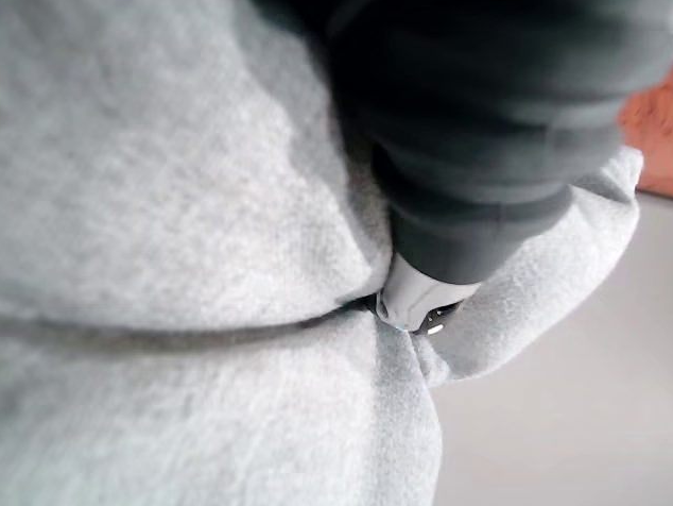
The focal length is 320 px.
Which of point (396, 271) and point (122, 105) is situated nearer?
point (122, 105)

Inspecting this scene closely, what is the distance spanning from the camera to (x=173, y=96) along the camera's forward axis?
48mm

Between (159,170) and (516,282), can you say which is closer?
(159,170)

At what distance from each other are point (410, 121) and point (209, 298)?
48 mm

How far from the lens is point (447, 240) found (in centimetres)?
6.8

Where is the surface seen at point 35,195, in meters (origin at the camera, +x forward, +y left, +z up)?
(0.045, 0.041, 0.008)

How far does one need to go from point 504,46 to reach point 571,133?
0.019 meters

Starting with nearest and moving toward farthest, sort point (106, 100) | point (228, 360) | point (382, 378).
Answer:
point (106, 100), point (228, 360), point (382, 378)

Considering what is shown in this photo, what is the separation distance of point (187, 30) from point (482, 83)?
4.2 cm

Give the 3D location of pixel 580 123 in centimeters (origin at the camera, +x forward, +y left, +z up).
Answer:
(5.0, -3.8, 2.0)

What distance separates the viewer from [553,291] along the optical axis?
94mm

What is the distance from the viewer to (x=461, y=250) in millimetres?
70

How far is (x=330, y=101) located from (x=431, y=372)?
0.093 metres

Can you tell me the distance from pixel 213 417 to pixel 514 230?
6.9 cm

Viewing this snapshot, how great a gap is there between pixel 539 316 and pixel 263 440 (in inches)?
3.39

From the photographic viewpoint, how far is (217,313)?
63 mm

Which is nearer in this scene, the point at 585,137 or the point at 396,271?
the point at 585,137

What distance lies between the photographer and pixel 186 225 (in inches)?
2.15

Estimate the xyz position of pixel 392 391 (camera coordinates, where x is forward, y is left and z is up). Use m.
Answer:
(0.092, -0.016, -0.040)

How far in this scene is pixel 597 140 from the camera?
0.052m

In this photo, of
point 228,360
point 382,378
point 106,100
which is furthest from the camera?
point 382,378

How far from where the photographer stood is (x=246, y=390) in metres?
0.066

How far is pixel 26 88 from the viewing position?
41mm
